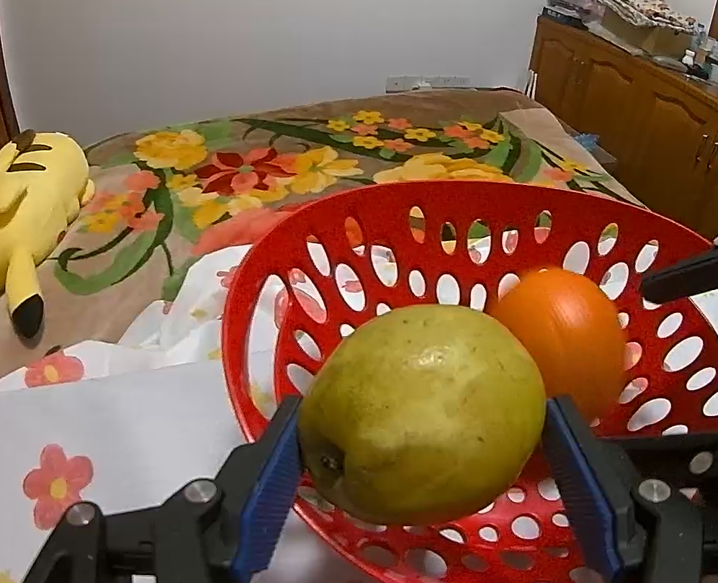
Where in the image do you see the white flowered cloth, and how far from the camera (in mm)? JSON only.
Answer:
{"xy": [147, 422], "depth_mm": 228}

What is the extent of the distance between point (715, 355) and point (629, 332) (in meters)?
0.06

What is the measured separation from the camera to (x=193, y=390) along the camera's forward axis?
0.806 ft

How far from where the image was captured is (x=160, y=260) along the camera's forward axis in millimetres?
746

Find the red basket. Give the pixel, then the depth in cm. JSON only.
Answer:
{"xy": [507, 572], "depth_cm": 13.2}

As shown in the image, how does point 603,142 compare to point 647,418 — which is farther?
point 603,142

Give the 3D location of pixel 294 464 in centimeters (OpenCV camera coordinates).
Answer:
(-1.7, 4.3, 10.4)

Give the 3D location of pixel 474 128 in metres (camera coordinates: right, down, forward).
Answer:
(0.311, -0.458, 1.148)

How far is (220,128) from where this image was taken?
43.80 inches

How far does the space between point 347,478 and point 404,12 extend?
2.05m

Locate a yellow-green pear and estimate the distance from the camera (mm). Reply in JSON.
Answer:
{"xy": [420, 414], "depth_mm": 90}

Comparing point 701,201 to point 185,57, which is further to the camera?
point 185,57

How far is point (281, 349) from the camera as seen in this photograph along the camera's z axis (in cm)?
17.9

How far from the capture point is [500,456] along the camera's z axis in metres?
0.09

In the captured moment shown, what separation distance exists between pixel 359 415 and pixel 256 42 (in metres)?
1.95

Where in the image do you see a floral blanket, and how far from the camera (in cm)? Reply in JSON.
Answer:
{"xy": [262, 170], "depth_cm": 97.2}

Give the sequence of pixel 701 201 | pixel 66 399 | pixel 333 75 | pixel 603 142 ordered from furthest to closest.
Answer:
pixel 333 75, pixel 603 142, pixel 701 201, pixel 66 399

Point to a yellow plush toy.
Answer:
(17,213)

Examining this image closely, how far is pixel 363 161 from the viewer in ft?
3.31

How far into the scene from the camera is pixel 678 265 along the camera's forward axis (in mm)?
163

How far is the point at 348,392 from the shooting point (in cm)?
9.7

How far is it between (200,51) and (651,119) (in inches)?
72.40
